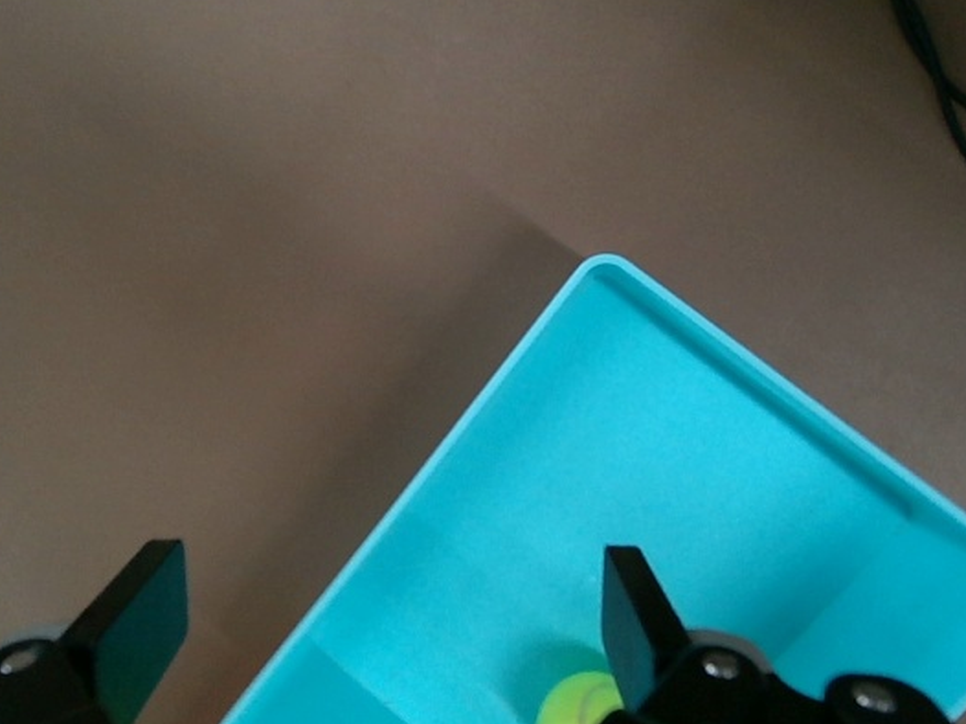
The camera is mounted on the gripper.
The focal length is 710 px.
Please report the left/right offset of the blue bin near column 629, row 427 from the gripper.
right 0.115 m
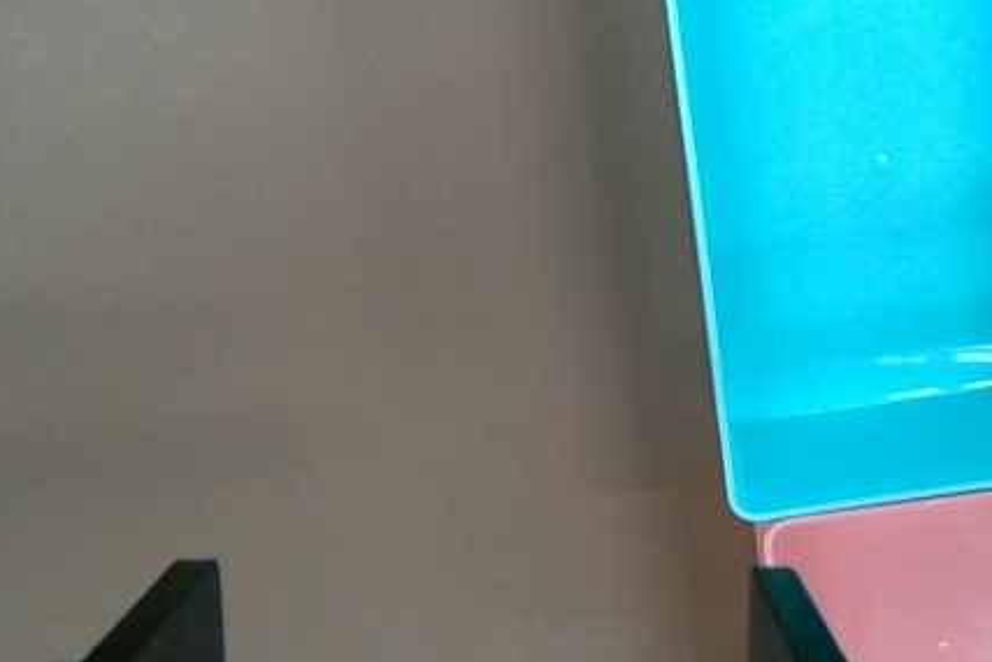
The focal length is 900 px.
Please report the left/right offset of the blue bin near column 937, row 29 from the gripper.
right 0.229 m
